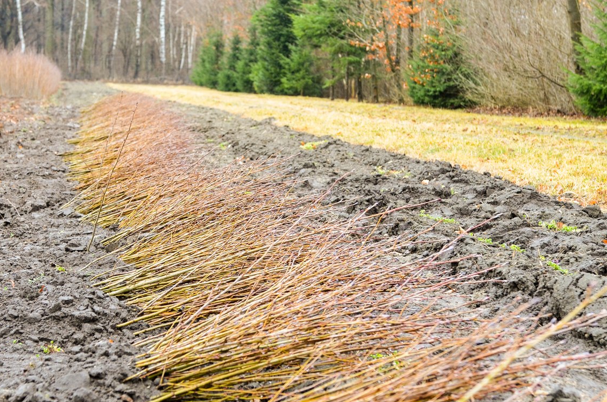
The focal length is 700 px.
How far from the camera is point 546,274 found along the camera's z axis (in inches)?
141

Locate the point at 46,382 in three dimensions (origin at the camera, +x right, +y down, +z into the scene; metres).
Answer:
(-0.93, 0.65, 2.41)

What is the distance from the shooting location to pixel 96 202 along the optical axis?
5.22 m

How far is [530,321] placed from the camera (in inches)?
111

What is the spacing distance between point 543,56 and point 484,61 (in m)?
1.20

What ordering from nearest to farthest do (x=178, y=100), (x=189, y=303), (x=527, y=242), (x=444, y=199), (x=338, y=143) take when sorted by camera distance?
(x=189, y=303) < (x=527, y=242) < (x=444, y=199) < (x=338, y=143) < (x=178, y=100)

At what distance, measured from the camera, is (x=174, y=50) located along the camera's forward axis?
39.0 meters

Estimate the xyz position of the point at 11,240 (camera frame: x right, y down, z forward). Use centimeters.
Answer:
(-196, 27, 452)

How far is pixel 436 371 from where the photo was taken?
1945mm

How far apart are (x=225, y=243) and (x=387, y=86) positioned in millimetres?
16227

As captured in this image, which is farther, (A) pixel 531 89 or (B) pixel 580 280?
(A) pixel 531 89

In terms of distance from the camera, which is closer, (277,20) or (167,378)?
(167,378)

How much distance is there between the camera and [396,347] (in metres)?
2.40

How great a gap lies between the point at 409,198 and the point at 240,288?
236 cm

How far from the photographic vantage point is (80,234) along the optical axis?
4.62 meters

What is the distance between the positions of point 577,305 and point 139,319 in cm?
203

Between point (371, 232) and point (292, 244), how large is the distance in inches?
28.5

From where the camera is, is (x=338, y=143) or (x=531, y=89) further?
(x=531, y=89)

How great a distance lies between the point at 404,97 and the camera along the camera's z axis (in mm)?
17375

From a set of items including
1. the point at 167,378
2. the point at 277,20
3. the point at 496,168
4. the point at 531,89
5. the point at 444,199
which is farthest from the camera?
the point at 277,20

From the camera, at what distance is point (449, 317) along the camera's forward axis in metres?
2.67

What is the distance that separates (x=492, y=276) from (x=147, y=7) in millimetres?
38852

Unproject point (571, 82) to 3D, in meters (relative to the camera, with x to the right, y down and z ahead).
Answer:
(4.56, -2.01, 12.45)
